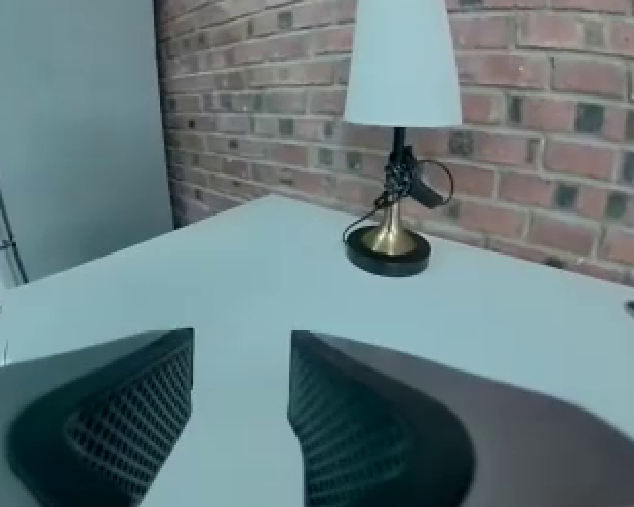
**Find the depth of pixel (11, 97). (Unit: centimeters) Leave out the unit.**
40.6

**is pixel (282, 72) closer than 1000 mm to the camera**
yes

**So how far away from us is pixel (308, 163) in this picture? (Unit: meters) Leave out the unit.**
0.645

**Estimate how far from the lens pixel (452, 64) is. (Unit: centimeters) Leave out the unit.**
32.6

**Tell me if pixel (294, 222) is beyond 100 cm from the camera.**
no

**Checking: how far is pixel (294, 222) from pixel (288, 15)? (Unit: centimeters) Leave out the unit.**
42.7

